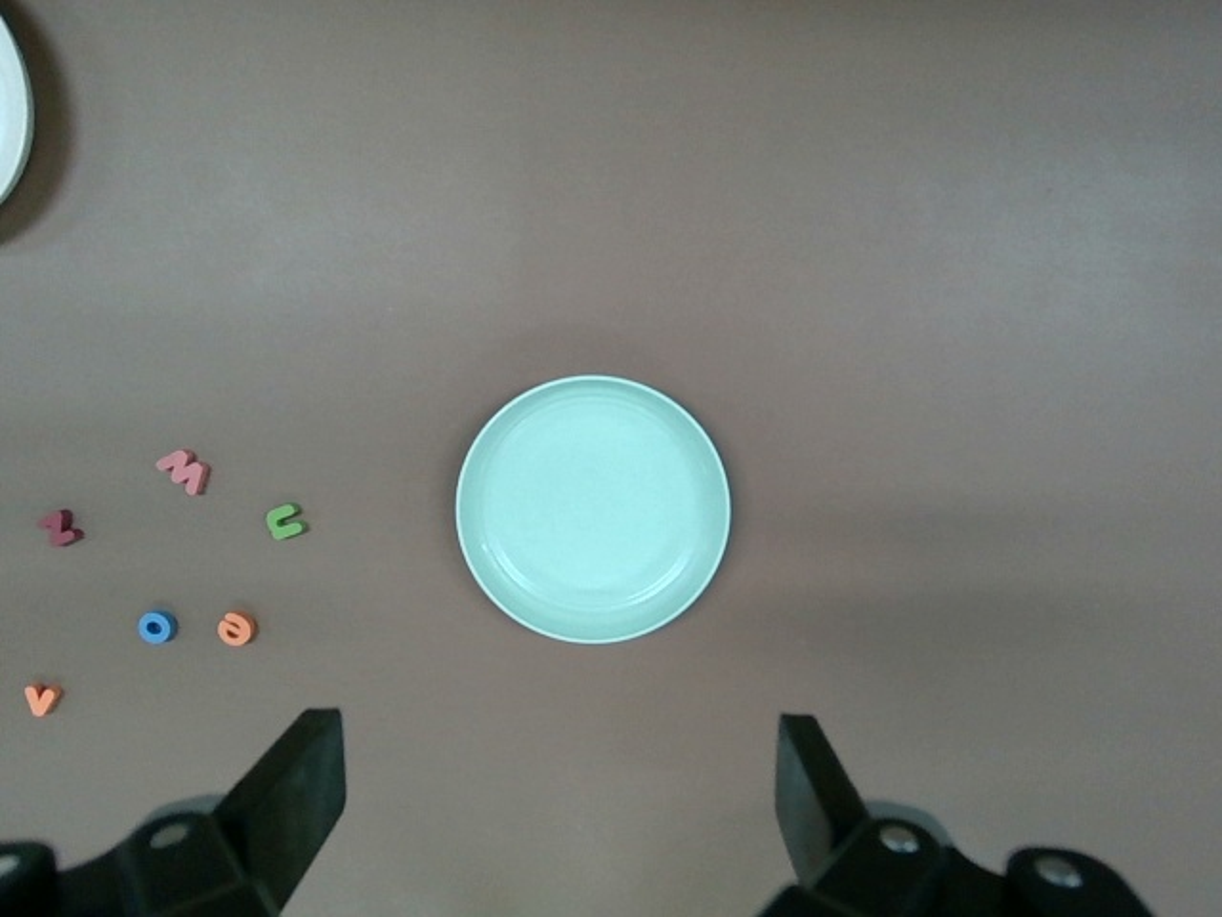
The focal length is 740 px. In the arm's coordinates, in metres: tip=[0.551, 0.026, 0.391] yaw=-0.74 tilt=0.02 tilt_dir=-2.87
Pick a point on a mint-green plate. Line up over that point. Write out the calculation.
Mint-green plate: at (592, 482)
Spot straight below the gripper: (602, 470)
Offset right in the image ≈ -0.007 m
Offset up in the image ≈ -0.009 m
Image right, in the arm's axes = (cos(yaw), sin(yaw)) = (cos(-0.74), sin(-0.74)) = (0.738, -0.674)
Image up, in the arm's axes = (-sin(yaw), cos(yaw)) = (0.674, 0.738)
Move = offset right · image right + offset up · image up = -0.007 · (0.738, -0.674) + (-0.009) · (0.674, 0.738) = (-0.011, -0.002) m
Goal = tip + move = (0.551, 0.026) + (-0.011, -0.002) = (0.540, 0.024) m
Length of the move = √((-0.011)² + (-0.002)²) = 0.011 m
Lined up before moving (within 0.02 m)? 0.011 < 0.02, so yes
